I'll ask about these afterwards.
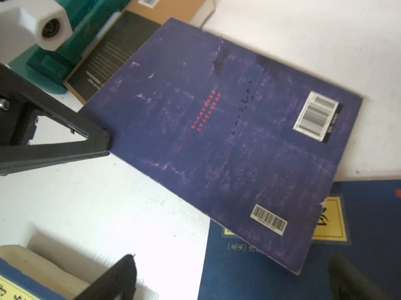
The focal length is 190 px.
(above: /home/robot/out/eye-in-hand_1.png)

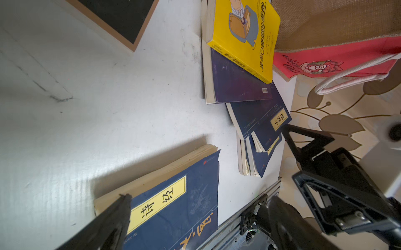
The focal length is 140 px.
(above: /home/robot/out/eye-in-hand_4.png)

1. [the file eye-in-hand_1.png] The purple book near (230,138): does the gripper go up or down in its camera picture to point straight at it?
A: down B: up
B
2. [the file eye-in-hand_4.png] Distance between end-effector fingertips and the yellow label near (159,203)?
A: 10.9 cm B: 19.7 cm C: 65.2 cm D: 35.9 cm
A
